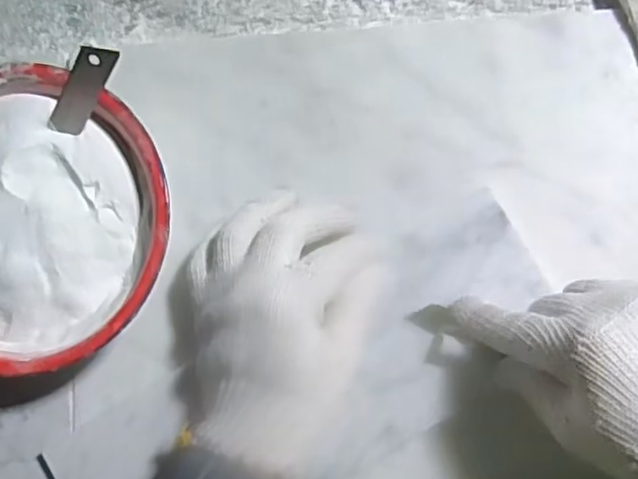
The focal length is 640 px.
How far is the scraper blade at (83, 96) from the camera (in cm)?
33.7
